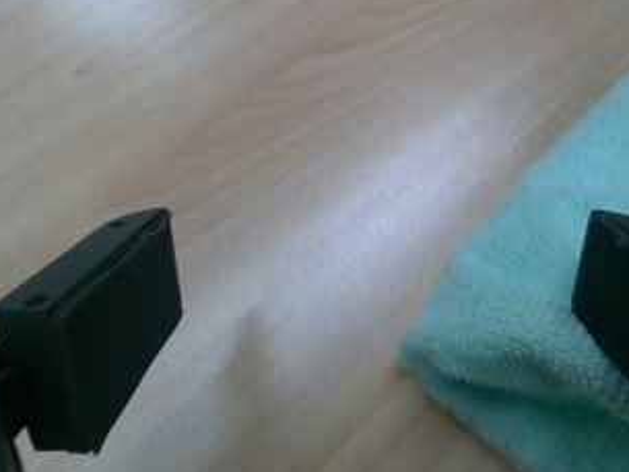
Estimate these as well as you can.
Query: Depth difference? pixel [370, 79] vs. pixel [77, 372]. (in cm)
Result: approx. 9.9 centimetres
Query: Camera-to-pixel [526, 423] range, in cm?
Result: approx. 10.8 centimetres
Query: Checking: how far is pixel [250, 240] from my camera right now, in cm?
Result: approx. 14.5 centimetres
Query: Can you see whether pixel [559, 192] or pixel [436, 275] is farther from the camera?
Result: pixel [436, 275]
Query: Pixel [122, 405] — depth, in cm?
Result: approx. 7.8 centimetres
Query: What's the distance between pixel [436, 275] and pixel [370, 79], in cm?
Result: approx. 7.8 centimetres
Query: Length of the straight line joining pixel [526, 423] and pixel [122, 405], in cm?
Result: approx. 9.3 centimetres
